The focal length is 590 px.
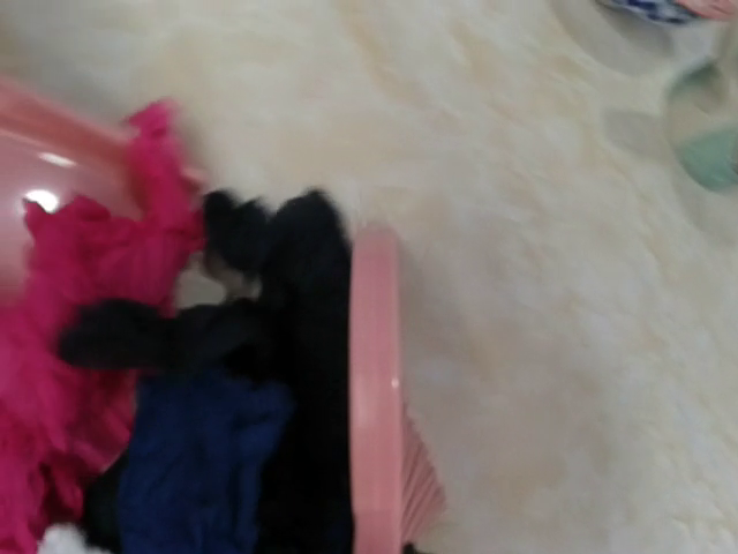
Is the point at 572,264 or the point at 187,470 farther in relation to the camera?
the point at 572,264

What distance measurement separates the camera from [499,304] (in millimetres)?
251

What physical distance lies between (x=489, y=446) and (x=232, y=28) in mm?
200

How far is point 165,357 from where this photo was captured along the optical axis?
0.168 metres

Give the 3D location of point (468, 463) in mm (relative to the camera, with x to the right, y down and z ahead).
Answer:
(43, 77, 234)

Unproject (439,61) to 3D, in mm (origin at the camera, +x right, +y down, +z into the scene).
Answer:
(35, -97, 256)

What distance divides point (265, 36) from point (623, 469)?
25.7cm

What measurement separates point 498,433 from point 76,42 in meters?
0.227

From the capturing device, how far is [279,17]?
0.228 metres

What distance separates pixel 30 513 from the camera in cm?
15.5

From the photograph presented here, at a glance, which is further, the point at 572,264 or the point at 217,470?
the point at 572,264

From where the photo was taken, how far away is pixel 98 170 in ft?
0.630

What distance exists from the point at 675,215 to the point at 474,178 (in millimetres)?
138

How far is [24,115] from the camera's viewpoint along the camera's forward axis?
18.3 centimetres

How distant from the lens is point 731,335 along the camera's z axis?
1.036ft

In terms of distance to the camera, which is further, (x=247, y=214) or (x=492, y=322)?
(x=492, y=322)

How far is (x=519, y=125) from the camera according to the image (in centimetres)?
26.9

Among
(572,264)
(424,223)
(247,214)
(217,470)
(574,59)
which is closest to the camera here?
(217,470)

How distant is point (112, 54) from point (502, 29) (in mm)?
183

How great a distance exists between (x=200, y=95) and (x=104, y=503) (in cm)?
14.6

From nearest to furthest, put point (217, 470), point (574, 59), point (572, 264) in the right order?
1. point (217, 470)
2. point (572, 264)
3. point (574, 59)

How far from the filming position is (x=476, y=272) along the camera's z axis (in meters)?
0.248

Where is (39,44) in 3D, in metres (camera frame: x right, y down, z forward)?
(-0.117, -0.084, 0.189)
